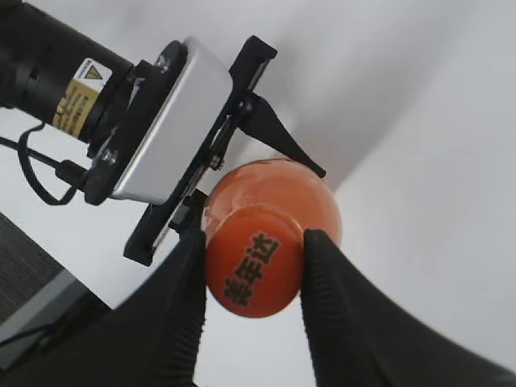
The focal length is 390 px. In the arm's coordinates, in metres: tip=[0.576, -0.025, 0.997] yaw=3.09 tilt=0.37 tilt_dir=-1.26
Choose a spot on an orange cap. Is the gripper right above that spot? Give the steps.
Orange cap: pixel (254, 270)
Going straight down, the gripper lands at: (255, 261)
Gap right in the picture ≈ 0.001 m
Gap up in the picture ≈ 0.000 m
Picture right, in the arm's axes = (cos(yaw), sin(yaw)) = (cos(3.09), sin(3.09)) = (-0.999, 0.052)
Picture up, in the arm's axes = (-sin(yaw), cos(yaw)) = (-0.052, -0.999)
Move = gap right × picture right + gap up × picture up = 0.001 × (-0.999, 0.052) + 0.000 × (-0.052, -0.999) = (-0.001, 0.000) m
Target = tip + move = (0.576, -0.025) + (-0.001, 0.000) = (0.575, -0.025) m
Distance to move = √((-0.001)² + 0.000²) = 0.001 m
Lined up (within 0.02 m)? 0.001 < 0.02, so yes
